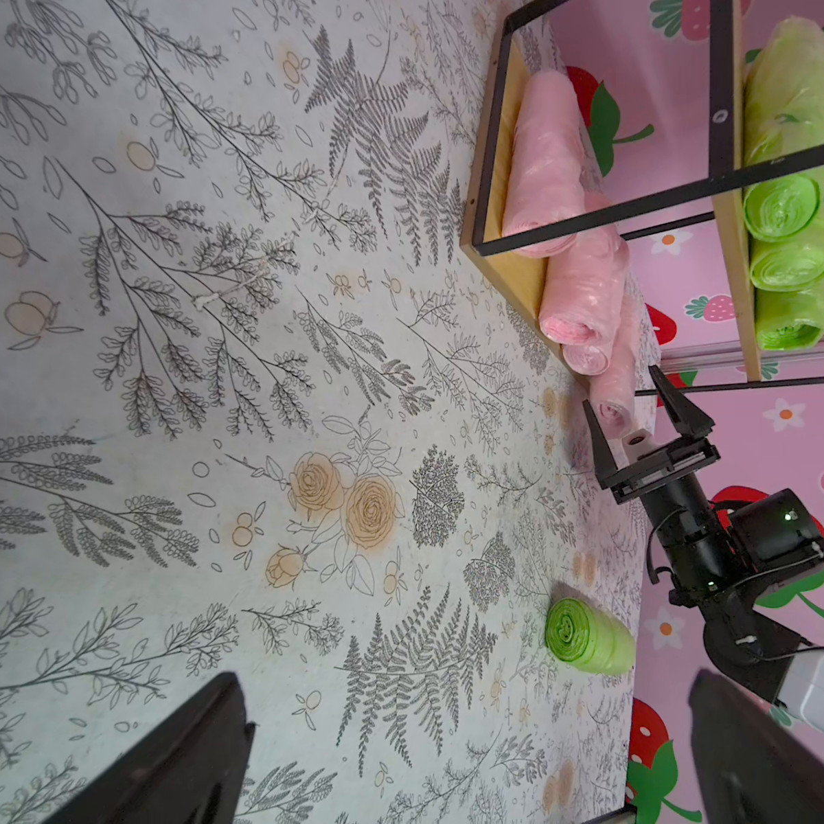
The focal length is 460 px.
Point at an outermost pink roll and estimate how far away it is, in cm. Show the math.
Pixel: (545, 193)
Endpoints: (513, 153), (584, 153)
Size in pixels = 584 - 513 = 71 px
Physical size ~ 5.5 cm
Distance = focal length * physical size / size in pixels = 460 * 5.5 / 71 = 35.6 cm
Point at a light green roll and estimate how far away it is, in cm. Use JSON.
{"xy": [792, 70], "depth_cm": 30.0}
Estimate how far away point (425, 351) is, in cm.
29.5
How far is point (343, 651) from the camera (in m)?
0.237
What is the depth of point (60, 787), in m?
0.144
